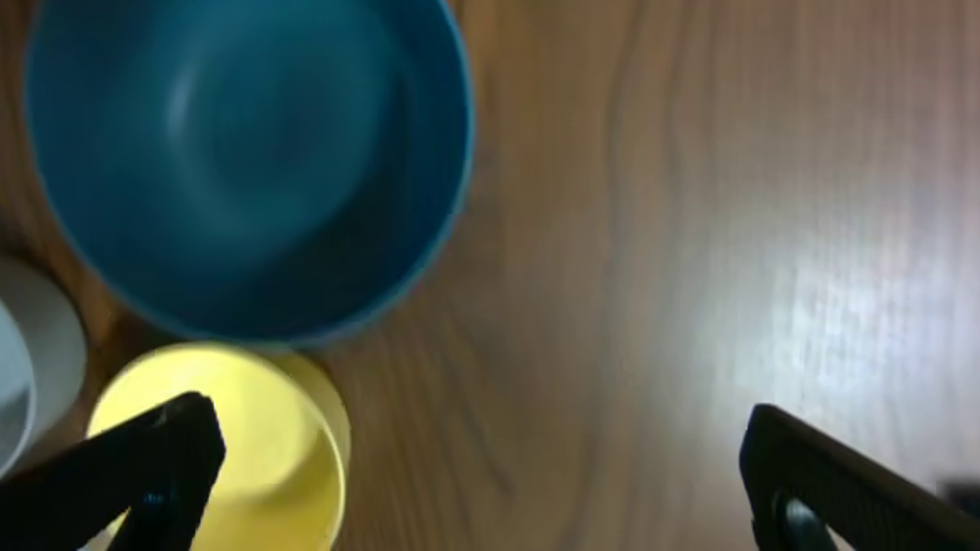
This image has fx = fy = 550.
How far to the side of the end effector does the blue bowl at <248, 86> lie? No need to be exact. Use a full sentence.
Laterally, the blue bowl at <248, 86> lies away from the gripper tips by 0.11 metres to the left.
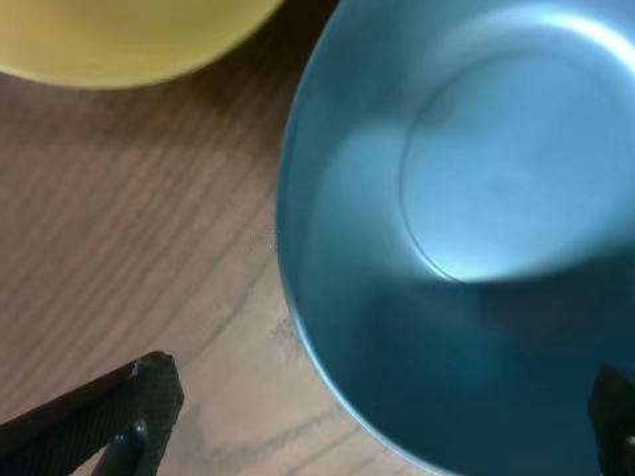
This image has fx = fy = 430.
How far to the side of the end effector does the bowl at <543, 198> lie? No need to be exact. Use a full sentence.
Laterally, the bowl at <543, 198> lies away from the gripper tips by 0.06 metres to the right.
